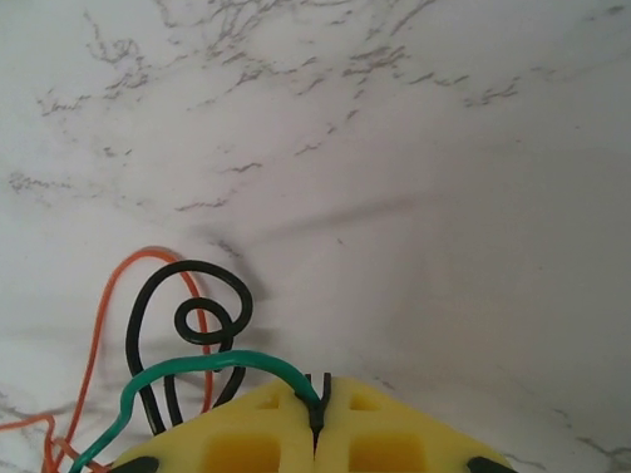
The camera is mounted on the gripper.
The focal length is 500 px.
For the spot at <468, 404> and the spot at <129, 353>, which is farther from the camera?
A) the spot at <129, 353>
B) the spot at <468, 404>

A) the spot at <129, 353>

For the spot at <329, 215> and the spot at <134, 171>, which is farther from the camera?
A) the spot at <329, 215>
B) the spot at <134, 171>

B) the spot at <134, 171>

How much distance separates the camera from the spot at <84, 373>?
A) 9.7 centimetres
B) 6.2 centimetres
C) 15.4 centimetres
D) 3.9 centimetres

C) 15.4 centimetres

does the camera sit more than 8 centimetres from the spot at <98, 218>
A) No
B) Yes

B) Yes

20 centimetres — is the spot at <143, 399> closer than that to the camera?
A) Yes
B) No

A) Yes

